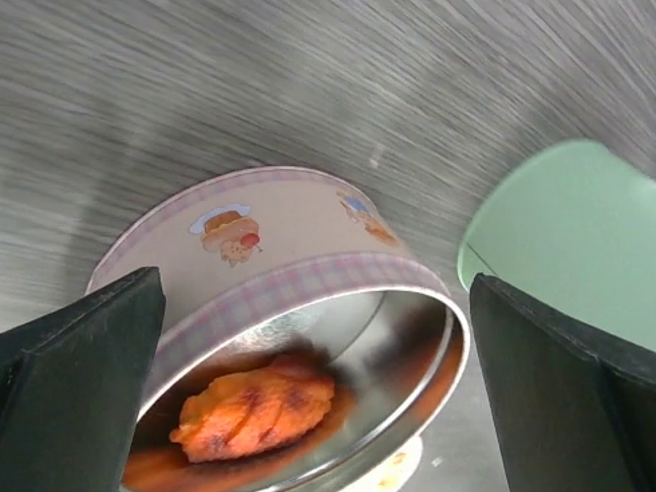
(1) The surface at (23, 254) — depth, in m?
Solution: Around 0.170 meters.
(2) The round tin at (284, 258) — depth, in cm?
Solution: Around 14.3 centimeters.
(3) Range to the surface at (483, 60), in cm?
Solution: Around 20.2 centimeters.
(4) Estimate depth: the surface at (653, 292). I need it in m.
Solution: Around 0.202 meters.
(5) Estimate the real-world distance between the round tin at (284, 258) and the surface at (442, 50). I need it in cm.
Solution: Around 10.5 centimeters.
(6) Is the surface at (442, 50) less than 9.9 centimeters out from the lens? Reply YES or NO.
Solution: NO.
